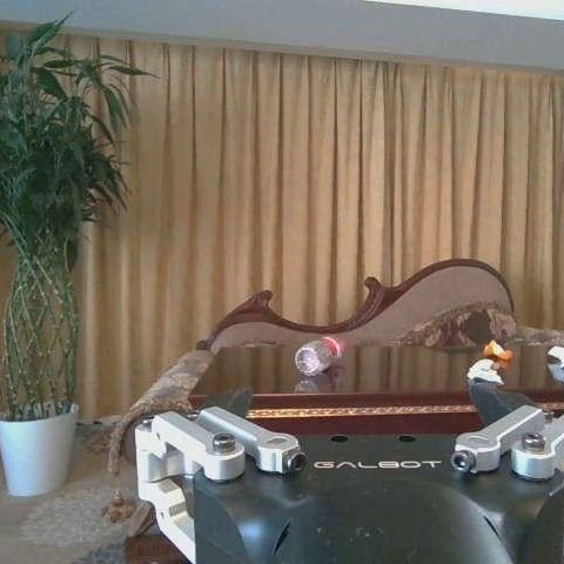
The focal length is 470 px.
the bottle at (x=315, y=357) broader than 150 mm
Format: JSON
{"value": false}
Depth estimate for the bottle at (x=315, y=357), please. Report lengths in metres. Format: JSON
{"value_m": 0.923}
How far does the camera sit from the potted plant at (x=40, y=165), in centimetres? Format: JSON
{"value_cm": 198.9}
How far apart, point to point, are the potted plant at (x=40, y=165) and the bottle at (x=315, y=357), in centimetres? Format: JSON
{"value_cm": 176.9}
